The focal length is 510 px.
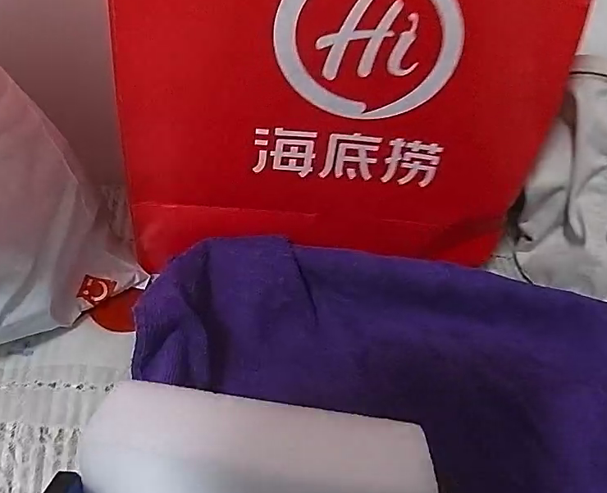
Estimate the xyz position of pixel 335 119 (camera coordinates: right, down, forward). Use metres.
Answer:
(0.016, -0.061, 0.237)

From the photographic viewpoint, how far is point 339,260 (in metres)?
0.28

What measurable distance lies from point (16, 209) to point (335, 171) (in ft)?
0.51

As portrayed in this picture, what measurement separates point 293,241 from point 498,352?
13.9cm

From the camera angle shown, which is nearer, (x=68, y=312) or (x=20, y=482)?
(x=20, y=482)

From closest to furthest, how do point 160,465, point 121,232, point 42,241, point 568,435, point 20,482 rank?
point 160,465 < point 20,482 < point 42,241 < point 568,435 < point 121,232

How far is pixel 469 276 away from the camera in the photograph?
28.6 cm

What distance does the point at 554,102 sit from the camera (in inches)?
9.45

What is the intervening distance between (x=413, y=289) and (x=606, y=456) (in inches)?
6.14

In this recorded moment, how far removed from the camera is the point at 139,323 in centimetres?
20.9

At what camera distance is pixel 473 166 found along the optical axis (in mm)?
263

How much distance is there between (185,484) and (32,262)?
17.0cm

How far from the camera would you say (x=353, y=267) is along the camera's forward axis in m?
0.28

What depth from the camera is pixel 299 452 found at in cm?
9.8

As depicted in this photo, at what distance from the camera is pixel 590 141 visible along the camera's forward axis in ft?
0.95

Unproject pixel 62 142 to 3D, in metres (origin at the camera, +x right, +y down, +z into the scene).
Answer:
(-0.122, -0.059, 0.238)

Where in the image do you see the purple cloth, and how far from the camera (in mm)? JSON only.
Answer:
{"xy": [467, 384], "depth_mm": 263}

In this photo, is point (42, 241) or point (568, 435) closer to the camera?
point (42, 241)
